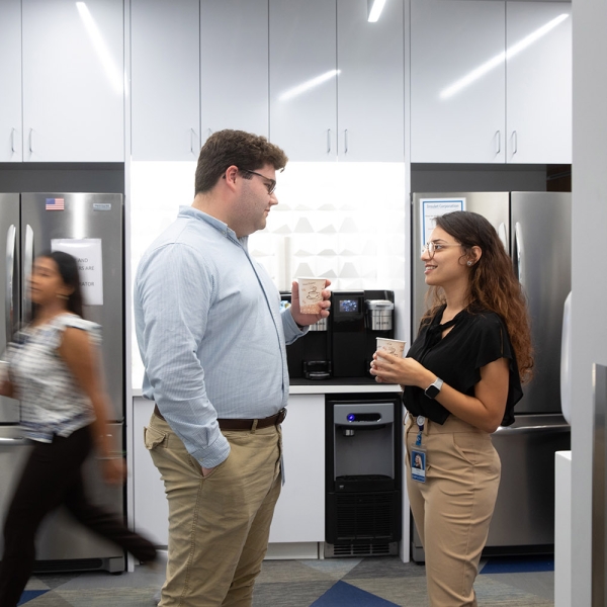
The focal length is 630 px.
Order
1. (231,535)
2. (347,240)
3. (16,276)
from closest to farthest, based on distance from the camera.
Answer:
(231,535) → (16,276) → (347,240)

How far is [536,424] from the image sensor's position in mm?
3115

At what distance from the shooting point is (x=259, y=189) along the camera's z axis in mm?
1760

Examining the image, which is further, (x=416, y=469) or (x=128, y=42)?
(x=128, y=42)

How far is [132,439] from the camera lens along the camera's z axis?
307cm

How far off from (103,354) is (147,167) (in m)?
1.11

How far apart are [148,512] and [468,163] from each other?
8.01ft

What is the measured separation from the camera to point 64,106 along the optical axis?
10.6ft

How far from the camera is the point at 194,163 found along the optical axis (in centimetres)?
339

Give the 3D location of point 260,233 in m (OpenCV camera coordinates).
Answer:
(-0.25, -0.40, 3.62)

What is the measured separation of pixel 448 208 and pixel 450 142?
467mm

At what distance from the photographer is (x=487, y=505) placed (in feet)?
5.51

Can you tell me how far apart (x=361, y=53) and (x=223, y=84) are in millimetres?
754

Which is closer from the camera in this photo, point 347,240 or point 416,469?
point 416,469

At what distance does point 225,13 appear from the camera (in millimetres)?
3318

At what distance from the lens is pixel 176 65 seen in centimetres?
328

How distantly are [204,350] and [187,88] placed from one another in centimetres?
212

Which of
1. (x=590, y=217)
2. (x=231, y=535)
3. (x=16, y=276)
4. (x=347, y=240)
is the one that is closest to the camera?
(x=590, y=217)

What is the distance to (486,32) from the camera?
11.1 ft

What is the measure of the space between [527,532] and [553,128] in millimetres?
2121

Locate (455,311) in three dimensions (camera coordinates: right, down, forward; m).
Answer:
(0.45, 0.02, 1.84)

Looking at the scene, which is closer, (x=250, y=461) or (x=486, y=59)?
(x=250, y=461)

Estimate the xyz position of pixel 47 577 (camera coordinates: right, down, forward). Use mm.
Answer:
(-1201, 1281, 2949)
